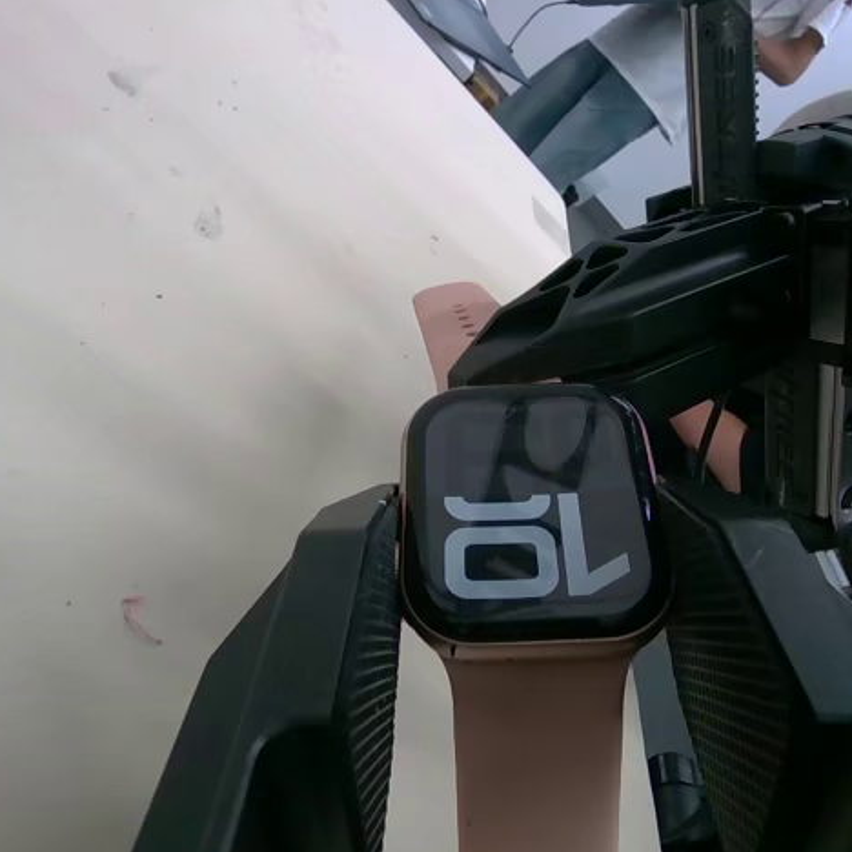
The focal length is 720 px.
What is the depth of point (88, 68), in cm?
21.9
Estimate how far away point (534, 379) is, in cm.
11.3
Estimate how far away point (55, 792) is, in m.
0.111
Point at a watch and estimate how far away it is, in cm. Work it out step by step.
Pixel: (536, 578)
Edges: (414, 626), (659, 626)
Apparent span = 659 - 414 = 245 px
True span ~ 2.9 cm
Depth = focal length * true span / apparent span = 720 * 2.9 / 245 = 8.5 cm
